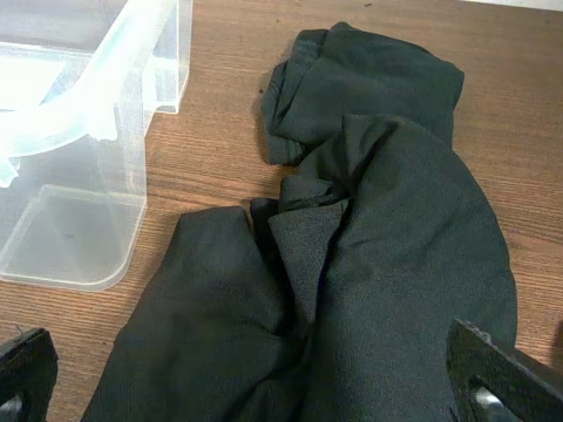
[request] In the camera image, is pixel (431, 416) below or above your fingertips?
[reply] below
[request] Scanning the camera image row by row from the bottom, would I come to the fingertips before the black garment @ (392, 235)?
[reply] yes
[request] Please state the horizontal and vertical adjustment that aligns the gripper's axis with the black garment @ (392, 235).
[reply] right: 81mm, down: 23mm
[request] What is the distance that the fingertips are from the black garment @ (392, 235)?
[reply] 134mm
